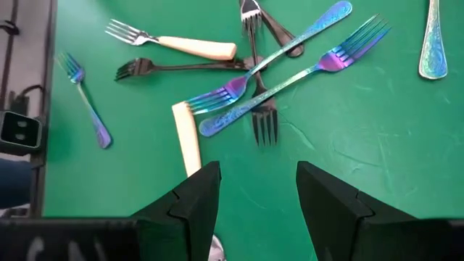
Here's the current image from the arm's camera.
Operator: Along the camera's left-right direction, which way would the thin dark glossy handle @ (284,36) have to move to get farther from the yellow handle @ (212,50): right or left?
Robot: right
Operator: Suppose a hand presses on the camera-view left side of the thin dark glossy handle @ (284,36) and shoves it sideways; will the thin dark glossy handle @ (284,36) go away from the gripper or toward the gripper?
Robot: away from the gripper
